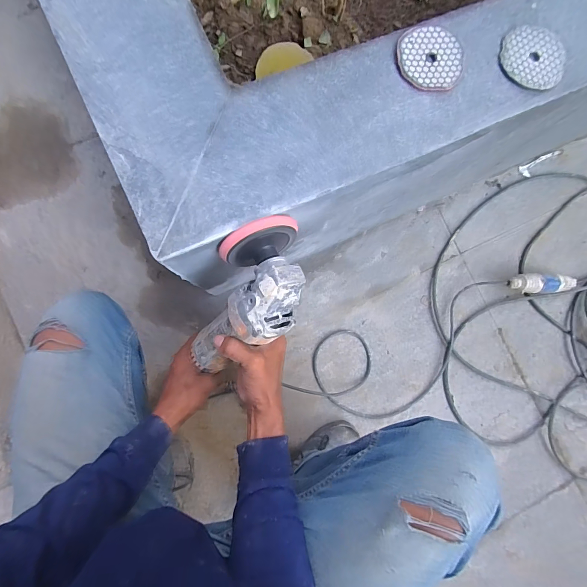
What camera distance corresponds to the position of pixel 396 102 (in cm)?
37.6

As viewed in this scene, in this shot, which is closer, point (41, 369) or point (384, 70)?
point (384, 70)

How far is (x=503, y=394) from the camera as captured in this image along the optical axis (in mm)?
763

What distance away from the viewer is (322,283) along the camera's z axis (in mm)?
747

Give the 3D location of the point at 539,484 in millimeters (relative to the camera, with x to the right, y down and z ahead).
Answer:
(568, 439, 743)

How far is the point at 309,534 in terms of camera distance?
0.370m

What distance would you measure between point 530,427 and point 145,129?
0.960 metres

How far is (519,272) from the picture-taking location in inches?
31.20

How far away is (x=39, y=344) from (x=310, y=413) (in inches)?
20.21

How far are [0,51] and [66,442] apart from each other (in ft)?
2.861

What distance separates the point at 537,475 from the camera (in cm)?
74.8

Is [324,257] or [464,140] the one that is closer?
[464,140]

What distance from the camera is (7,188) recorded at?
70.0 centimetres

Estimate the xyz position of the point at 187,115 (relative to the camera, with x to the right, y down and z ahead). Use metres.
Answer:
(-0.116, -0.195, 0.353)

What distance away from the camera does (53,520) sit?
312 millimetres

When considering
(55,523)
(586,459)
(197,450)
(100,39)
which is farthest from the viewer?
(586,459)

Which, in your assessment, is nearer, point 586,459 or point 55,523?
point 55,523

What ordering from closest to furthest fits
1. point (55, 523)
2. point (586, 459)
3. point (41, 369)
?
1. point (55, 523)
2. point (41, 369)
3. point (586, 459)

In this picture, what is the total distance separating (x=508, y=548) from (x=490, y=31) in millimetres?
979

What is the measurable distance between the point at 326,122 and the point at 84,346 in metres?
0.440

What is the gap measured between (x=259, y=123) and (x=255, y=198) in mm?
88

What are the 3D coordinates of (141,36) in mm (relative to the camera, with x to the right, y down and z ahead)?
(-167, -283, 355)

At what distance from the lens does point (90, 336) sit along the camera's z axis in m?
0.468
